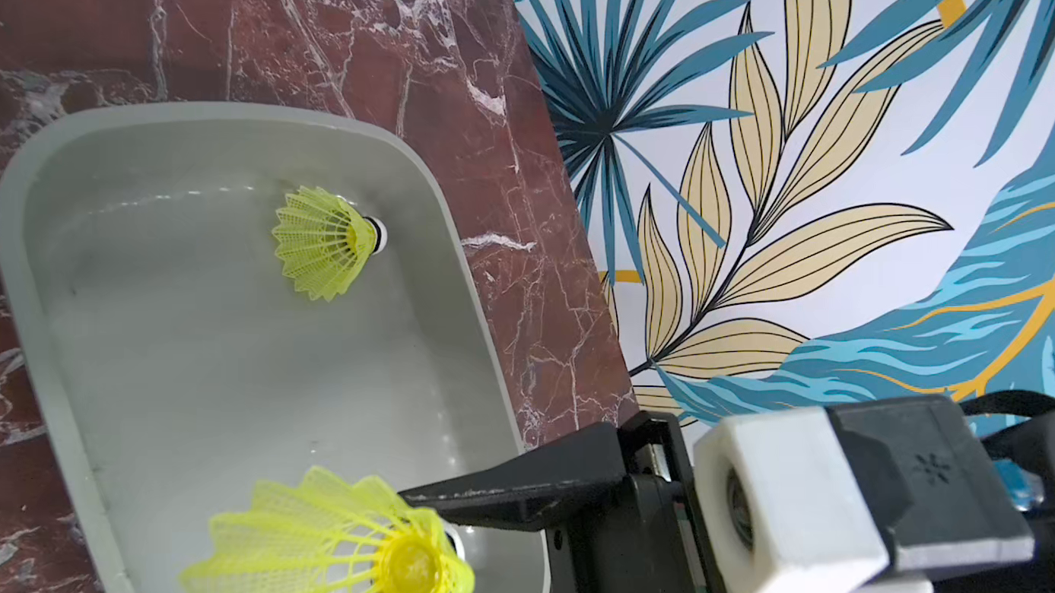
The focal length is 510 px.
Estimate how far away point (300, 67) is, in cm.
37.7
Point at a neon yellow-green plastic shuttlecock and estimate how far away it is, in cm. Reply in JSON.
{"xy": [329, 240], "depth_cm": 33.3}
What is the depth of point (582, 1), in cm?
64.1
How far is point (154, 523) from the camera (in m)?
0.256
